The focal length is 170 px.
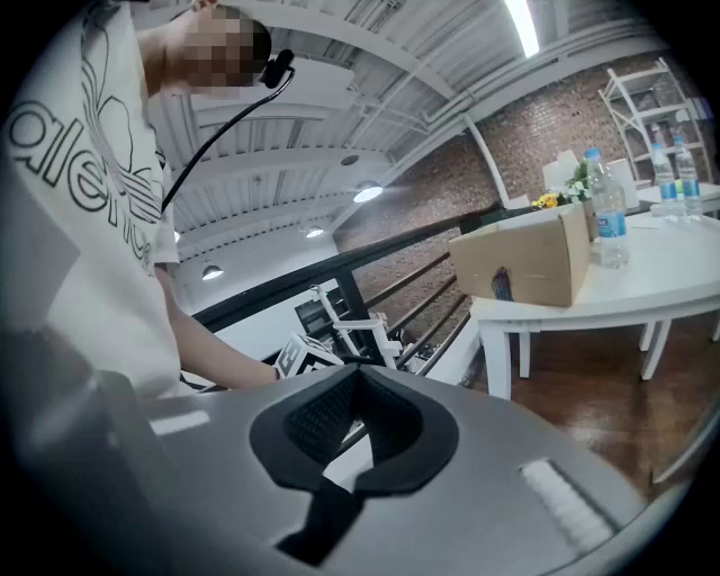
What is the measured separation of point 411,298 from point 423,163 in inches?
106.90

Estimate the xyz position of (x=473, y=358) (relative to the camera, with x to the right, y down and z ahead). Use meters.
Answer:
(0.765, 0.502, 0.993)

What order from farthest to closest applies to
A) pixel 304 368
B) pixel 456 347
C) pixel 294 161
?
pixel 294 161 → pixel 456 347 → pixel 304 368

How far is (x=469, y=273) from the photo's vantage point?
0.335 metres

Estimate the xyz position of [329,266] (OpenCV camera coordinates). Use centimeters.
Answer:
(-11.0, -6.5, 57.3)

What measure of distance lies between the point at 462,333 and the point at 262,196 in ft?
11.692

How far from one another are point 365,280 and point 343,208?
2.061 m

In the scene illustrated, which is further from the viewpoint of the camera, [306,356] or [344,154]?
[344,154]

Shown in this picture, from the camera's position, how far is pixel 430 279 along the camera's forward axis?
10.566 feet

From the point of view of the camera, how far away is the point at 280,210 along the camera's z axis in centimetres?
325.3

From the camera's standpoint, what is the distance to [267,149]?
66.32 inches

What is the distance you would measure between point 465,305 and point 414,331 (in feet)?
4.885

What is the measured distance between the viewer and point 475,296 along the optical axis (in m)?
0.341

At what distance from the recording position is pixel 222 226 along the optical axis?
2.654m

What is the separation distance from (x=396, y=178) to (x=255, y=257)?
3.750 metres

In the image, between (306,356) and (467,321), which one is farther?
(467,321)

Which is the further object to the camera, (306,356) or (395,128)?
(395,128)

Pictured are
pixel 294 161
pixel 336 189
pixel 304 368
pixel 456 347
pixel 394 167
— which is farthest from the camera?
pixel 336 189

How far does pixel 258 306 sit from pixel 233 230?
3471 mm

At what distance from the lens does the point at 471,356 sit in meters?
0.996

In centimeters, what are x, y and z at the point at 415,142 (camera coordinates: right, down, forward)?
(97.1, -254.9, 243.7)

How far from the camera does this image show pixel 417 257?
3.259 m

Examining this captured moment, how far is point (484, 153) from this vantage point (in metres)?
1.711
